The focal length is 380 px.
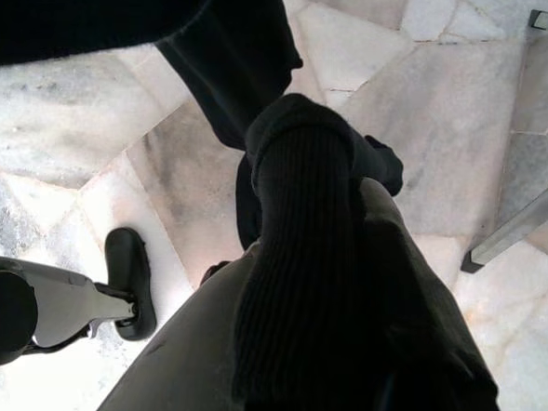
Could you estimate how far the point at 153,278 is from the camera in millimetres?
646

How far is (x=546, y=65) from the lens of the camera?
23.51 inches

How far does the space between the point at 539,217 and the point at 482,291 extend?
20.4cm

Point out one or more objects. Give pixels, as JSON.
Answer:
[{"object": "black garment", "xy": [297, 265]}]

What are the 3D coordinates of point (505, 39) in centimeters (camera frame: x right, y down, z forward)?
(37.5, -26.9, 60.4)

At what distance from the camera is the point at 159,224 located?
2.117 ft

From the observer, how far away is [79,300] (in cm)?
43.2

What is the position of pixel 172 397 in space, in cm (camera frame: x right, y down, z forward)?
(-2.5, 4.7, 9.3)

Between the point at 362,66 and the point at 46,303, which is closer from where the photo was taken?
the point at 46,303

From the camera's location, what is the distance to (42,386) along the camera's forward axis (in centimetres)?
66.7

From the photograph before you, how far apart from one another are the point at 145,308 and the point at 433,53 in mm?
632

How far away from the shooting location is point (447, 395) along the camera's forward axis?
64 millimetres

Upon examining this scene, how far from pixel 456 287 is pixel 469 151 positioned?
8.73 inches

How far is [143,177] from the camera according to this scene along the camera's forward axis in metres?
0.65

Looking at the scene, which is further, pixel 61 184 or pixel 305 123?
pixel 61 184

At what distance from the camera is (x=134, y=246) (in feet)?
2.07

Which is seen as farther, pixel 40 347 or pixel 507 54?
pixel 507 54

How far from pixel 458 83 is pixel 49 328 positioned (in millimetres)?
655
